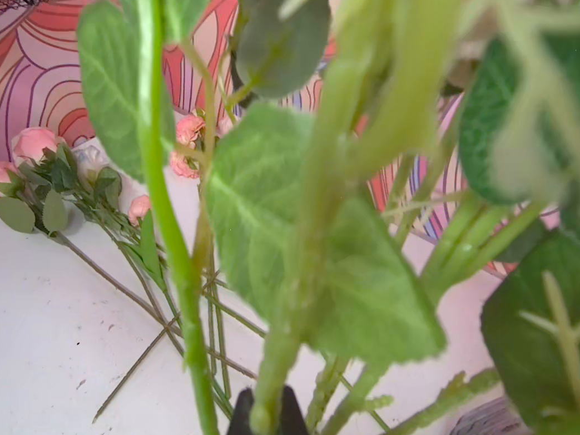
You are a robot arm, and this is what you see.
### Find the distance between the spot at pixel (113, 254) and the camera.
Its depth is about 497 millimeters.

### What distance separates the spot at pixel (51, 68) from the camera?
Approximately 599 millimeters.

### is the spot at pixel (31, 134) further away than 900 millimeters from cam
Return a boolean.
False

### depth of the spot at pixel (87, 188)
The camera is 516 millimeters from the spot at pixel (87, 188).

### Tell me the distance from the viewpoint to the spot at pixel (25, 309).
422 millimeters, roughly.

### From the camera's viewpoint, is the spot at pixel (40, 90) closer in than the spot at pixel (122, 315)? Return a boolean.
False

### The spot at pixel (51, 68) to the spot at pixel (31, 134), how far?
About 176 millimeters.

